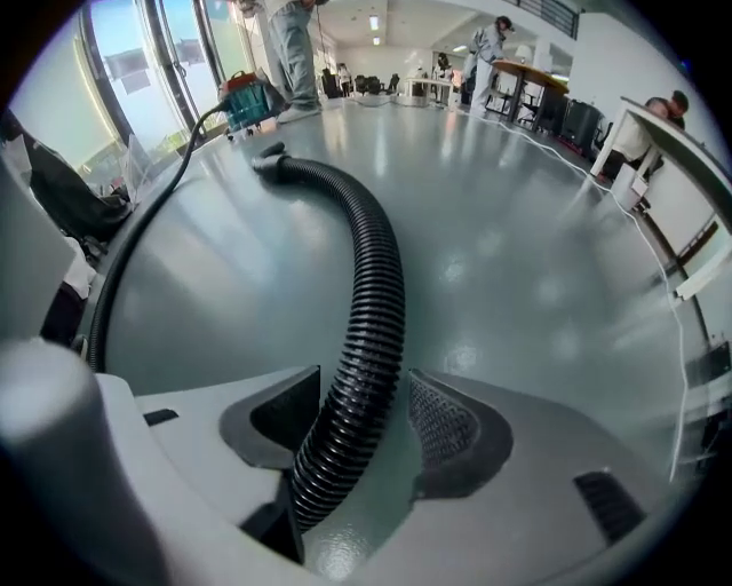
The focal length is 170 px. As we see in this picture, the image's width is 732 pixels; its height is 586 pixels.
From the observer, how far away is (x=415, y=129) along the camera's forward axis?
460 millimetres

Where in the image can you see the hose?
[378,286]

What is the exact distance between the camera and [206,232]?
0.854 ft
